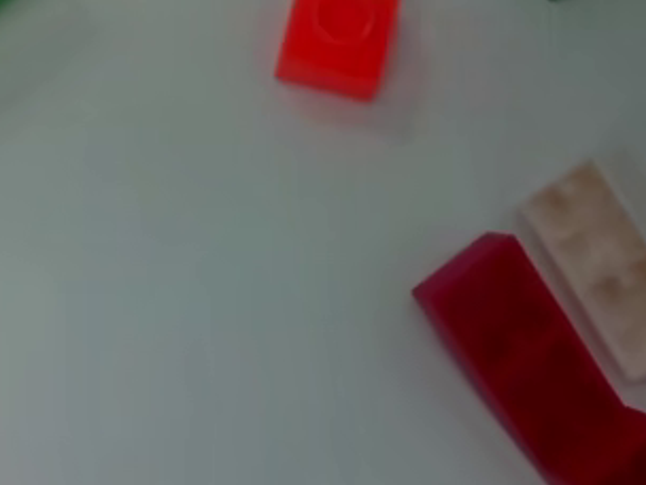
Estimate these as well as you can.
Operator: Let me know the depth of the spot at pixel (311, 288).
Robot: 19.7 cm
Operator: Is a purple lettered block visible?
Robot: no
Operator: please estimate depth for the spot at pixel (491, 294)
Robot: 19.1 cm
